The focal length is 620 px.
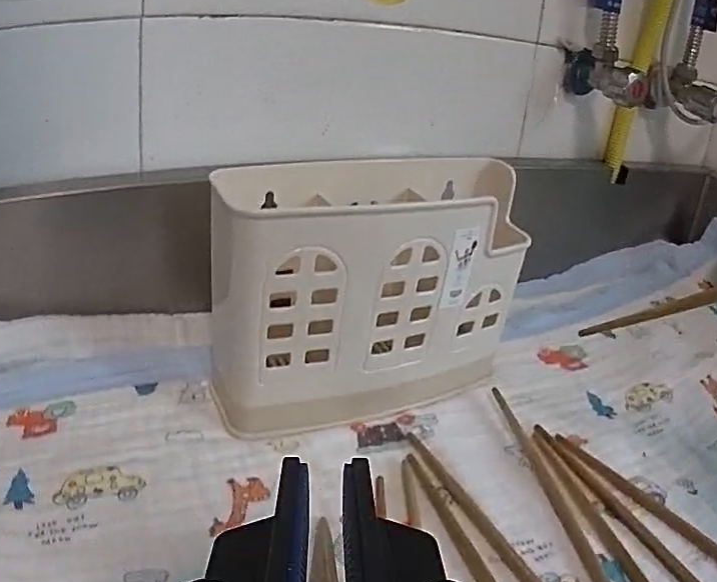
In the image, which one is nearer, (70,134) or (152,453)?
(152,453)

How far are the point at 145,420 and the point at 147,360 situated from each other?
0.059 meters

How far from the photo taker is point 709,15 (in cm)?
50.5

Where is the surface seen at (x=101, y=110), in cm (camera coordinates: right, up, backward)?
(-16.8, 12.2, -37.2)

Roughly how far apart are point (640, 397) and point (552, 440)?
0.345ft

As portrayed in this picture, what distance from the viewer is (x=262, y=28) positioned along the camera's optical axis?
0.395 m

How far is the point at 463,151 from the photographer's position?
0.519m

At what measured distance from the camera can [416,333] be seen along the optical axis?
362 millimetres

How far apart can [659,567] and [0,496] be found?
1.180 feet

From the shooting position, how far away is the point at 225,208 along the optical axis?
0.287m

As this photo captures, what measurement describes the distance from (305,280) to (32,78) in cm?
22.6

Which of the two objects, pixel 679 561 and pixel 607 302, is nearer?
pixel 679 561

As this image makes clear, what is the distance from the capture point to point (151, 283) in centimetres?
41.6

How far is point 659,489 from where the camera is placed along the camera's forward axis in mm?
341

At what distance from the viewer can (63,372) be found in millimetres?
366

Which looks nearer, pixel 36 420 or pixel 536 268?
pixel 36 420

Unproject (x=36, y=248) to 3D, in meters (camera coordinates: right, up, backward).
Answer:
(-0.210, 0.030, -0.365)

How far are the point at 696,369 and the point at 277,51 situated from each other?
416mm

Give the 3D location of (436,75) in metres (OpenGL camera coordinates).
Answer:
(0.063, 0.173, -0.473)

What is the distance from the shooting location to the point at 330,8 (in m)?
0.409

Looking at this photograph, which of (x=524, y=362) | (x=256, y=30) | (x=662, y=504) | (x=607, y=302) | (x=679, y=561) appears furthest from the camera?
(x=607, y=302)

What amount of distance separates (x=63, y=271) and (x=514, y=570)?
33.2 centimetres

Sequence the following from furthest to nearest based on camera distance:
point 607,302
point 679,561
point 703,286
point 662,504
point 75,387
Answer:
point 703,286
point 607,302
point 75,387
point 662,504
point 679,561
